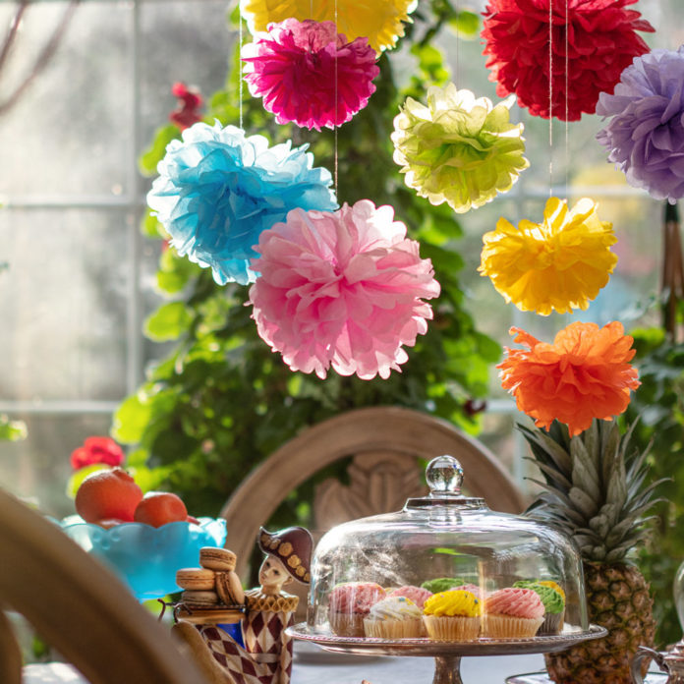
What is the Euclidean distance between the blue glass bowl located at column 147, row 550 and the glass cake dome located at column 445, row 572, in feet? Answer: 1.1 feet
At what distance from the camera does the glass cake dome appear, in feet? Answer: 6.0 feet
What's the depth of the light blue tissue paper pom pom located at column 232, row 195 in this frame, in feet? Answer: 5.8 feet
